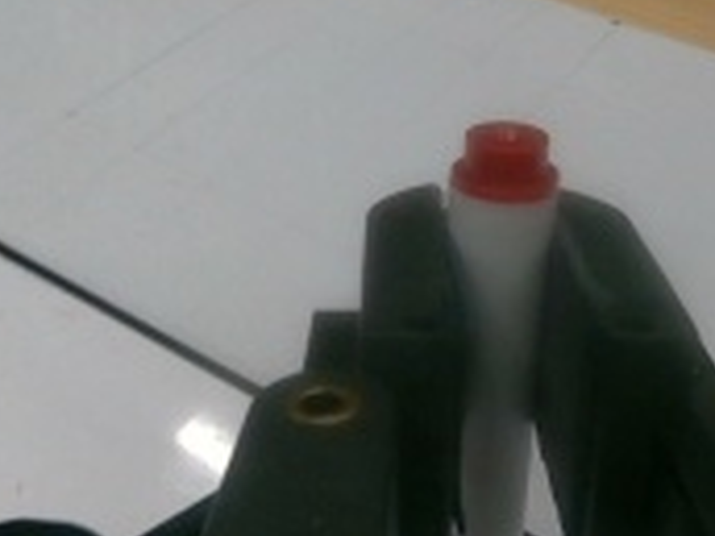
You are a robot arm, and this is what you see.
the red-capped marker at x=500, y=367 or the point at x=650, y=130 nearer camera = red-capped marker at x=500, y=367
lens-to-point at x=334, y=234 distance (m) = 0.249
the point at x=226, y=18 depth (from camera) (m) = 0.330
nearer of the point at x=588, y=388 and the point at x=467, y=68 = point at x=588, y=388
